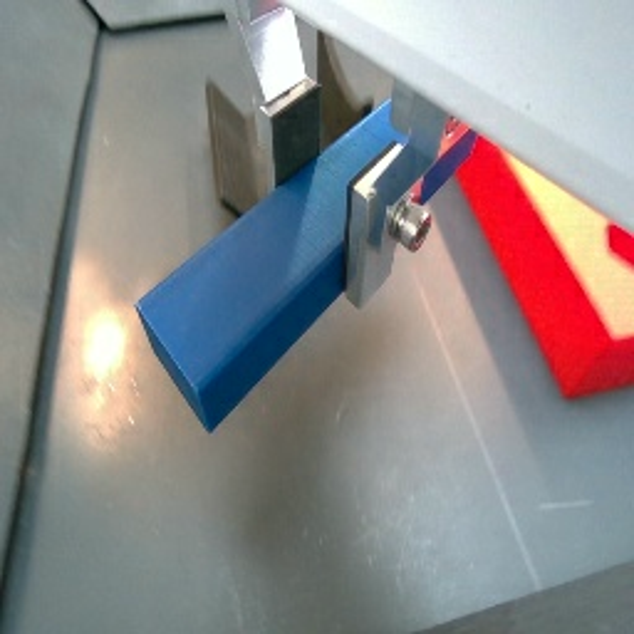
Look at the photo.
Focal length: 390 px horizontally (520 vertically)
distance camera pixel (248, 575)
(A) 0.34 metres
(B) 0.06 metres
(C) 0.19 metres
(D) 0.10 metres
(C)
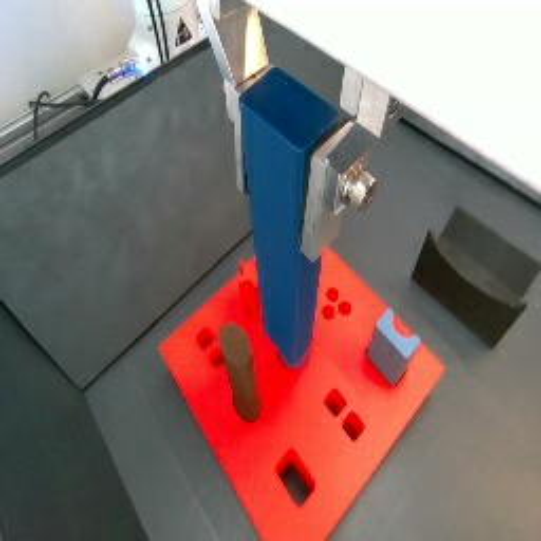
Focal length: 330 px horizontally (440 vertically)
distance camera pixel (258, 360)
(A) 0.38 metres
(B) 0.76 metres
(A)
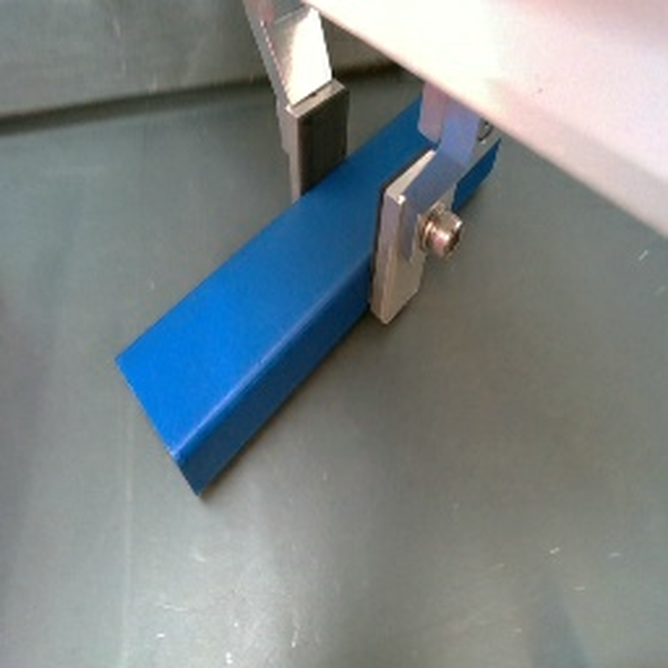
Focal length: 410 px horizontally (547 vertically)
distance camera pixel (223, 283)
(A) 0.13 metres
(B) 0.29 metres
(A)
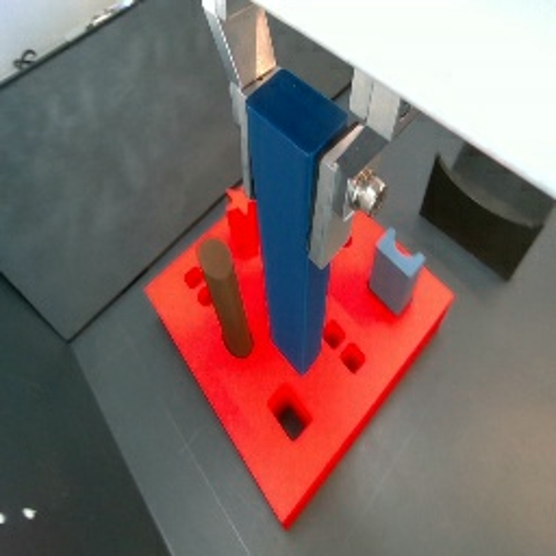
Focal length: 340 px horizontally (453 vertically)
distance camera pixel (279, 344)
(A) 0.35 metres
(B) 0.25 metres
(B)
